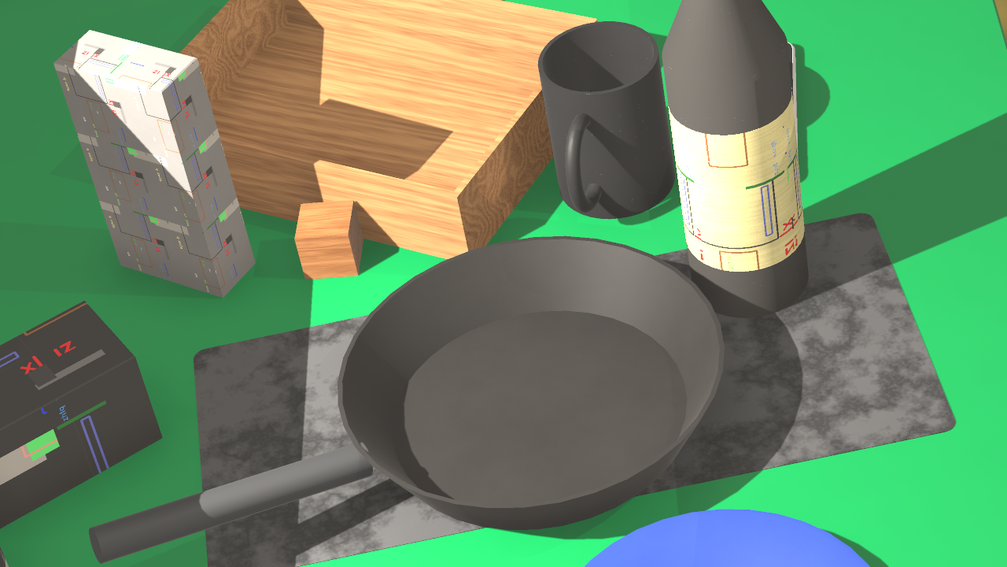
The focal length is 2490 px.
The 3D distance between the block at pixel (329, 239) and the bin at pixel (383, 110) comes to 0.18 m.
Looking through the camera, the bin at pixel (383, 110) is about 1.82 m away.
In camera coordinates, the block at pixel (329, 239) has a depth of 1.67 m.
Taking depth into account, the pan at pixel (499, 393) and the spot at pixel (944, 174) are 0.35 m apart.
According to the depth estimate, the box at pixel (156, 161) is 1.63 m from the camera.
